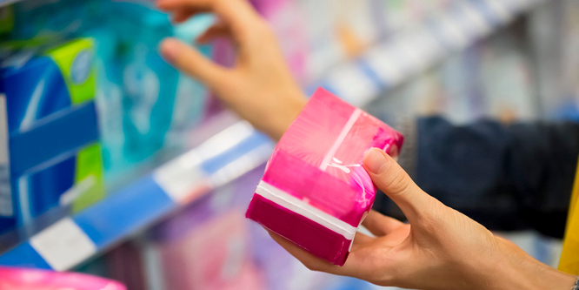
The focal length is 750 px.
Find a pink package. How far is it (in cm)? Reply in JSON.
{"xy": [322, 176], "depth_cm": 64.8}
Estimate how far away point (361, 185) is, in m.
0.646
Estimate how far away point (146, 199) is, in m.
0.955
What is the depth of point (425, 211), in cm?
64.9
